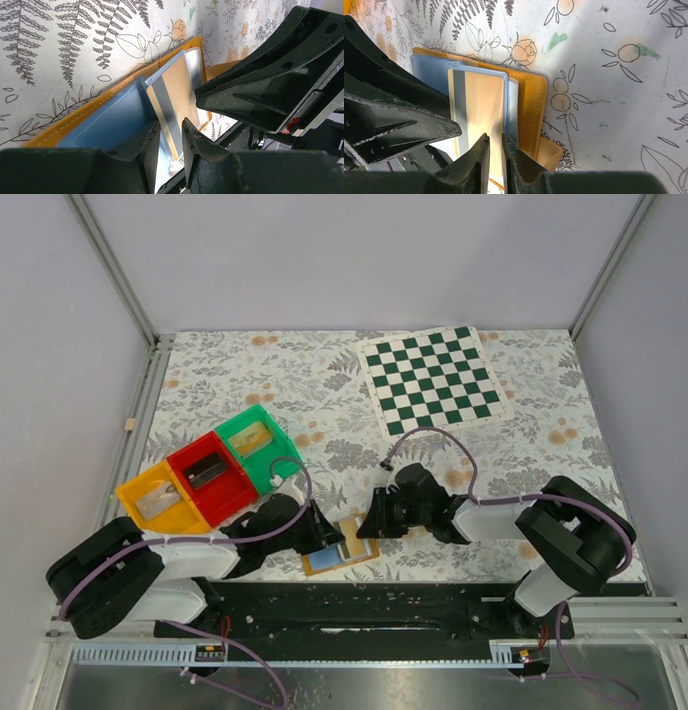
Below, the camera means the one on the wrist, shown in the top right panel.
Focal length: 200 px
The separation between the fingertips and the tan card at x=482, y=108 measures 24 millimeters.
